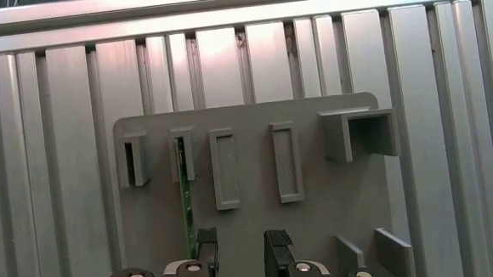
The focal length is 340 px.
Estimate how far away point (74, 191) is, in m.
0.26
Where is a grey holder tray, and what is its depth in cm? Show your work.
Location: (291, 166)
Edge pixels: (123, 221), (387, 194)
Size in the image = sqrt((387 - 123)^2 + (221 - 194)^2) = 265 px
Physical size: about 20.4 cm
Distance = focal length * physical size / size in the image = 340 * 20.4 / 265 = 26.2 cm
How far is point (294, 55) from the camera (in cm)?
27.7
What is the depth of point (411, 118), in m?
0.27
